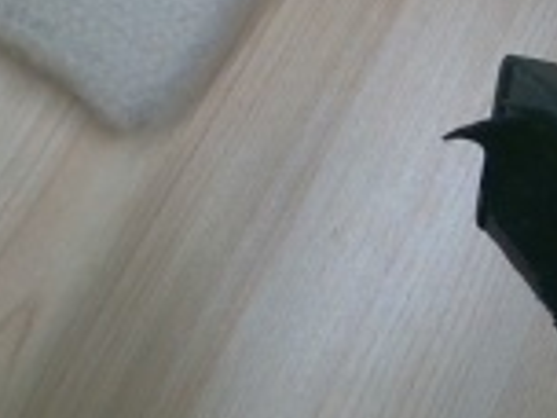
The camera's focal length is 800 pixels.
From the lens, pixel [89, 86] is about 0.17 m away.
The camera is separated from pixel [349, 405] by 0.18 m.
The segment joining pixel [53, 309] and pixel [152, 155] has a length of 0.04 m.
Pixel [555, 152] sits 0.09 m from the camera.
